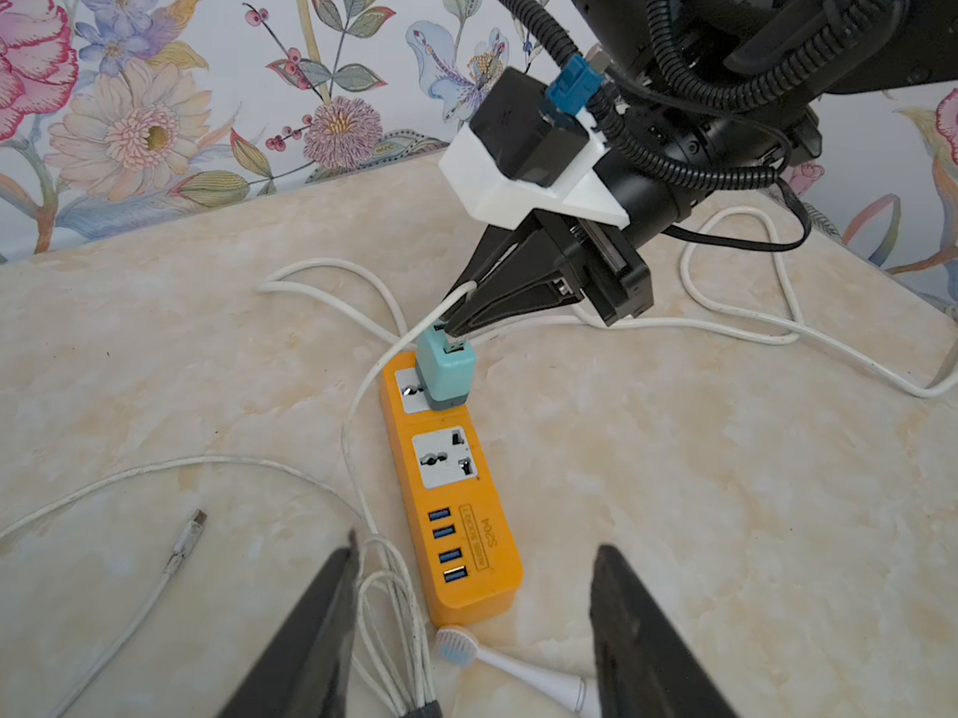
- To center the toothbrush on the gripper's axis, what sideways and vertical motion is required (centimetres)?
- Translate 5.0cm right and 20.9cm down.
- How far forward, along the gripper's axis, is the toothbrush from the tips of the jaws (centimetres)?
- Estimated 8.8cm.
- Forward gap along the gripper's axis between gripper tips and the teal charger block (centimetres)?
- 19.9cm along the approach axis.
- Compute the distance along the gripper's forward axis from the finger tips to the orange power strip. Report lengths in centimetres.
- Estimated 14.3cm.
